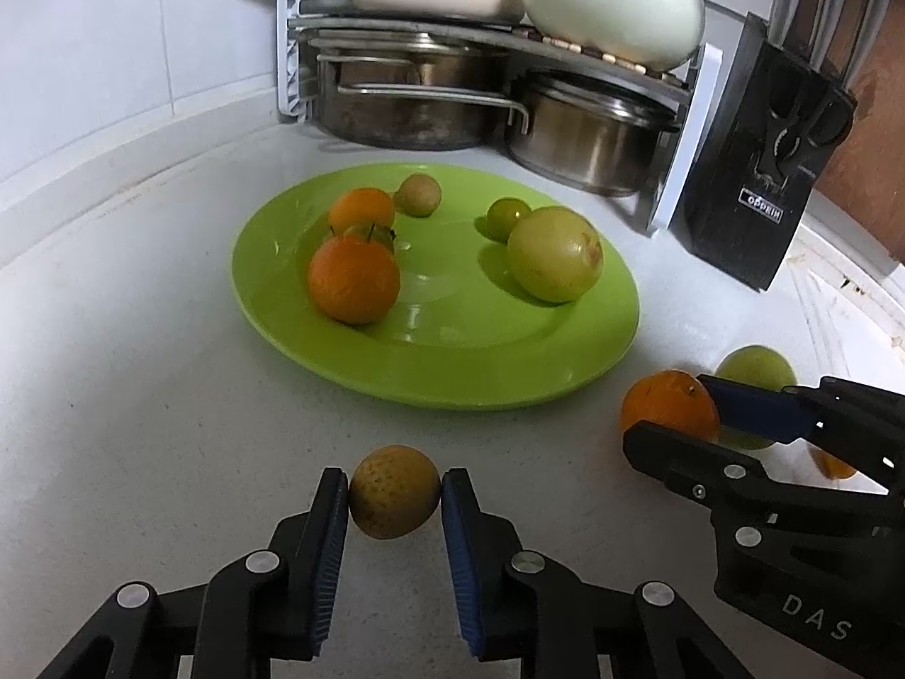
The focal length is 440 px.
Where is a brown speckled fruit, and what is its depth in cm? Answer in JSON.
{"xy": [392, 497], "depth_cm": 11.3}
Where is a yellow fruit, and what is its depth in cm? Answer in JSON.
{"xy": [420, 194], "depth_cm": 25.8}
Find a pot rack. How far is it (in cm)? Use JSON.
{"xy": [306, 5], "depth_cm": 32.2}
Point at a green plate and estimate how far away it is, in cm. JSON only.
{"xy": [463, 341], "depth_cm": 19.4}
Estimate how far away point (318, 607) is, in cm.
7.0
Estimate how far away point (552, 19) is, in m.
0.232
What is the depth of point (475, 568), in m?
0.076
